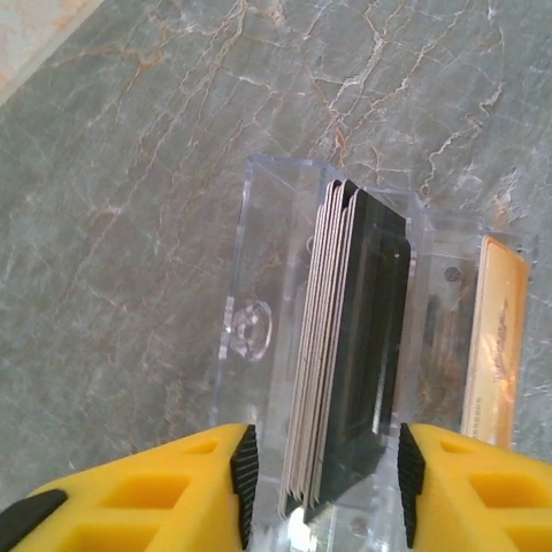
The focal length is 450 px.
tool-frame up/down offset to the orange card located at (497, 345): Down: 2.6 centimeters.
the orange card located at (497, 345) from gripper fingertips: 10.3 centimeters.
